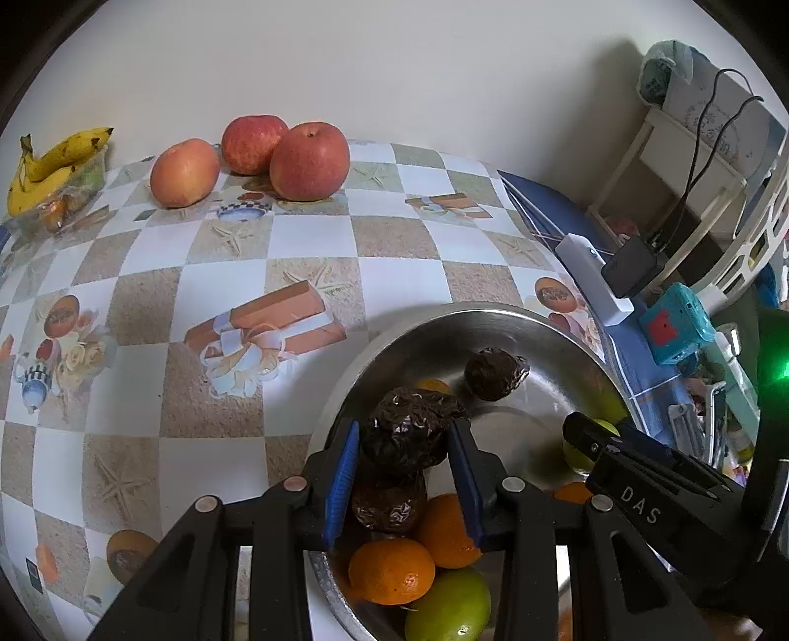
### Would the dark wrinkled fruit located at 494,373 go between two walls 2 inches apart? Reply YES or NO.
YES

